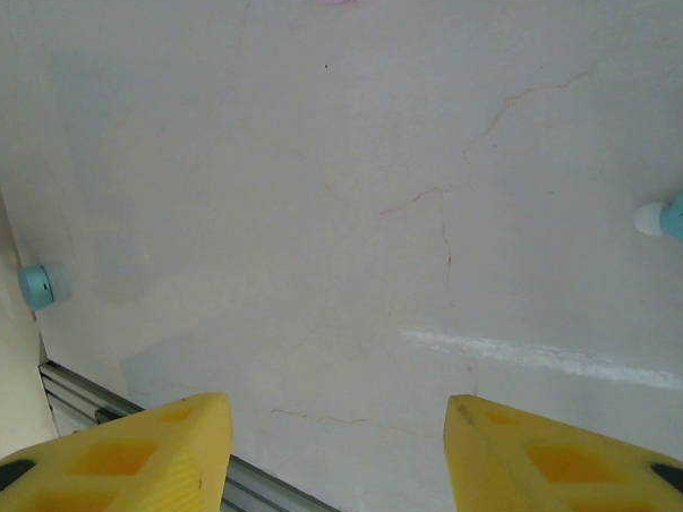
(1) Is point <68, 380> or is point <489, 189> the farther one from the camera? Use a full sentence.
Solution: Given point <68, 380> and point <489, 189>, the farther one from the lens is point <68, 380>.
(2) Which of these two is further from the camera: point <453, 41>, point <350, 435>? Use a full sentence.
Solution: As for point <453, 41> and point <350, 435>, the farther away is point <350, 435>.
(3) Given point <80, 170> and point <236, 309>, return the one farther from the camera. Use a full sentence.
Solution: Comparing how far point <80, 170> and point <236, 309> are from the camera, the farther is point <80, 170>.
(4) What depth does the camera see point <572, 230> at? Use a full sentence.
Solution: Measured from the camera, point <572, 230> is 7.1 inches away.
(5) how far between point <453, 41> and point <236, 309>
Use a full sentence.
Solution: The real-world distance between point <453, 41> and point <236, 309> is approximately 9.2 inches.
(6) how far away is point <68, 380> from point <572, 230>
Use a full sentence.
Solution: The distance from point <572, 230> to point <68, 380> is 26.7 inches.
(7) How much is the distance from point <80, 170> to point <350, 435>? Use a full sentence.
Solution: Going straight from point <80, 170> to point <350, 435> covers 14.4 inches.
